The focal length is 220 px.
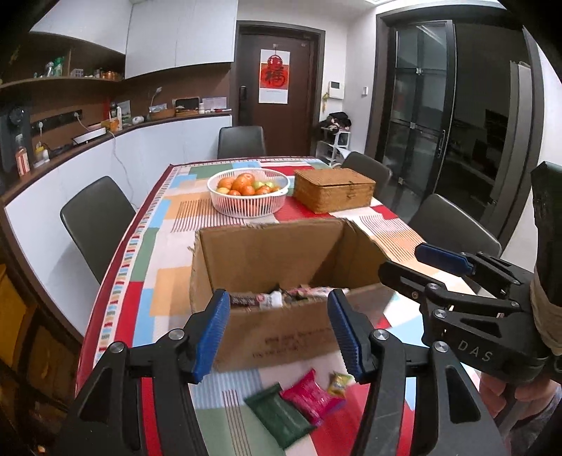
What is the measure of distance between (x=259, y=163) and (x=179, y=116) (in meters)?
1.23

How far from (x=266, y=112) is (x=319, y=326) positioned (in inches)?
97.13

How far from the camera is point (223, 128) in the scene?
156.4cm

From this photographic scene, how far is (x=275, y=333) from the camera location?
21.0 cm

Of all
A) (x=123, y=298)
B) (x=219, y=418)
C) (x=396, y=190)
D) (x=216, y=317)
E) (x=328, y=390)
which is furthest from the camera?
(x=396, y=190)

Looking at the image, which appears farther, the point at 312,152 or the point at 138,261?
the point at 312,152

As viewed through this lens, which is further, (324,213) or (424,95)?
(424,95)

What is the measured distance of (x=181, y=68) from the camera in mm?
1461

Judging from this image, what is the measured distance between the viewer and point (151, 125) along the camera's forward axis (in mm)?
1508

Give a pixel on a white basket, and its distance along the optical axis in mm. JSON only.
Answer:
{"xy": [248, 203], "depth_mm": 573}

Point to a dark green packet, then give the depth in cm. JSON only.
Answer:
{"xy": [278, 414], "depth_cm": 20.2}

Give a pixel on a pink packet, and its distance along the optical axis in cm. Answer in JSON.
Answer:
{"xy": [313, 395], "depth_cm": 21.5}

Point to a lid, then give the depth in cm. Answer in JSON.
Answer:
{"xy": [335, 177], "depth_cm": 67.4}

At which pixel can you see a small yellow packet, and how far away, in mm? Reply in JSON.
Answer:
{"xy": [339, 382], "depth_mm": 243}

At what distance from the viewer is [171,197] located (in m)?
0.71

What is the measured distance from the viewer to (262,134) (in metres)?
1.65

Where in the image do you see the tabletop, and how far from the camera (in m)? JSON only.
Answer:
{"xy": [169, 253], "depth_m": 0.465}

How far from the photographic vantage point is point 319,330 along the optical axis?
0.23 m

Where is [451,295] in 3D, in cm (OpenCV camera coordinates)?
(9.6, 3.2, 8.9)

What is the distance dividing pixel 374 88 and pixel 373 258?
2019mm

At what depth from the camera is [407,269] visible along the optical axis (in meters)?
0.13

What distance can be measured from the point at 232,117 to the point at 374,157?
146.7 cm

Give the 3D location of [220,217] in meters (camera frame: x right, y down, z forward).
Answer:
(-0.169, -0.063, 0.609)
